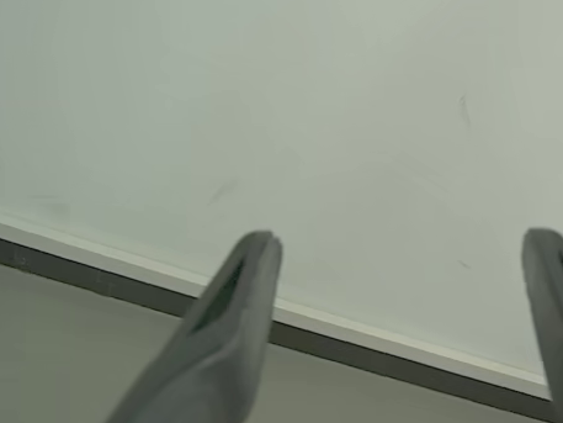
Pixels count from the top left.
**Question:** Say which is nearer to the lens: the point at x=291, y=114 or the point at x=415, y=297.
**Answer:** the point at x=291, y=114

**Question:** What's the camera's distance to the point at x=450, y=328? [inches] No need to be exact. Say it as you would aloud.
**Answer:** twenty-eight inches

**Question:** From the camera's viewpoint, is the point at x=196, y=258 closer in than the point at x=179, y=374?
**Answer:** no

**Question:** In this picture, how far from the camera is the point at x=157, y=95? [inches] No need to be exact. Say it as you would aloud.
**Answer:** twenty-five inches

**Question:** Looking at this photo, what's the depth of the point at x=104, y=262? [inches] No need to be exact. Say it as you would aloud.
**Answer:** twenty-nine inches

**Question:** Could you work out the distance between the point at x=104, y=262 and the point at x=196, y=258? [inches] No need to be exact. Say it as you would aloud.
**Answer:** four inches

